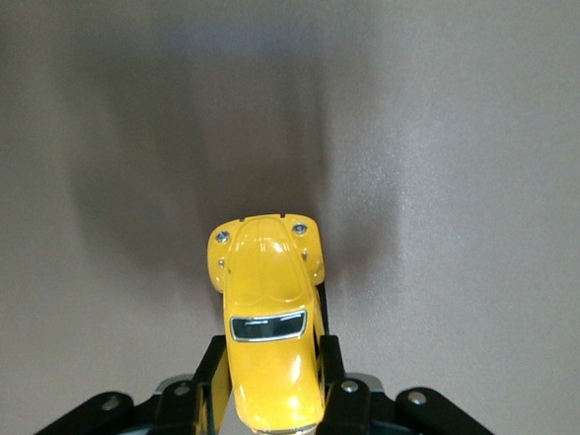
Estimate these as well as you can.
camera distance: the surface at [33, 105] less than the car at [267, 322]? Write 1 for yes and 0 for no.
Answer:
0
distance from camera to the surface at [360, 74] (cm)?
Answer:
14.8 cm.
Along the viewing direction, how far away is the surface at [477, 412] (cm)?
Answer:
18.4 cm.
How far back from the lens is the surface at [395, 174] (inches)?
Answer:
6.2 in.
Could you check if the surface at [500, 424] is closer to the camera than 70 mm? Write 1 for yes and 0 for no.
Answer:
0
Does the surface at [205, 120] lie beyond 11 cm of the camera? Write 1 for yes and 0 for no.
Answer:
1
